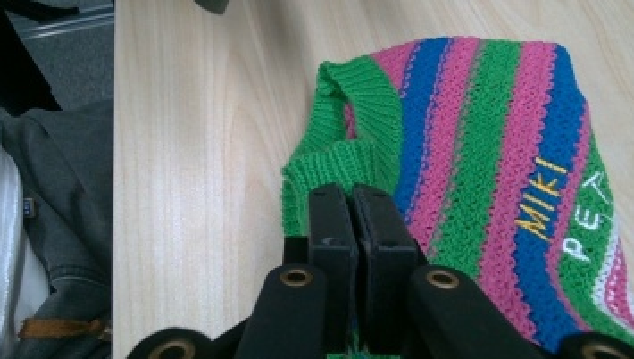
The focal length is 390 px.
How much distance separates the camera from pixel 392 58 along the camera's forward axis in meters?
0.19

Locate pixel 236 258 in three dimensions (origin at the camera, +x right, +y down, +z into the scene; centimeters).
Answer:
(-3.5, 3.4, 16.9)

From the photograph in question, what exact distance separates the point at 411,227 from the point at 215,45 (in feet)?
0.52

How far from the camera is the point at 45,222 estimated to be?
0.27 m

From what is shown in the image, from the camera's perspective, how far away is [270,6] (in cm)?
23.3

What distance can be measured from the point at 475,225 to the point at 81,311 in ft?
0.82

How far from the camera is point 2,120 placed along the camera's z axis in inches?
12.85

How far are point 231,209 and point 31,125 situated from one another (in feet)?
0.82

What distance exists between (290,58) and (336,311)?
0.17m

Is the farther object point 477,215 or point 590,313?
point 477,215

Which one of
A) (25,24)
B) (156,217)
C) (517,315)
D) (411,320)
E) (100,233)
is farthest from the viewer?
(25,24)

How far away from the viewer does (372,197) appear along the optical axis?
9.7 centimetres

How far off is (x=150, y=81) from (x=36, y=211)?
0.487 ft

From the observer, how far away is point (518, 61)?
0.574ft

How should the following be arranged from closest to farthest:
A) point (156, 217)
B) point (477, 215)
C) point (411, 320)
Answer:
point (411, 320), point (477, 215), point (156, 217)

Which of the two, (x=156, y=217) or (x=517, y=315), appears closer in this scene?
(x=517, y=315)

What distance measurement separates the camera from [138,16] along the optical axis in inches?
9.24

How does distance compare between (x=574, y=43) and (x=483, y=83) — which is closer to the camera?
(x=483, y=83)

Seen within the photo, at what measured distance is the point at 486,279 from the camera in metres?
0.12

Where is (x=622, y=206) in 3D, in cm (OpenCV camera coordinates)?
(13.2, 1.2, 17.0)

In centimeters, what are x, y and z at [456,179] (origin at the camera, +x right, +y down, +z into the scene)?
(5.2, 0.0, 14.6)

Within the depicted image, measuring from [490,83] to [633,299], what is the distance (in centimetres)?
10.3

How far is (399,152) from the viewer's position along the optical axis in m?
0.16
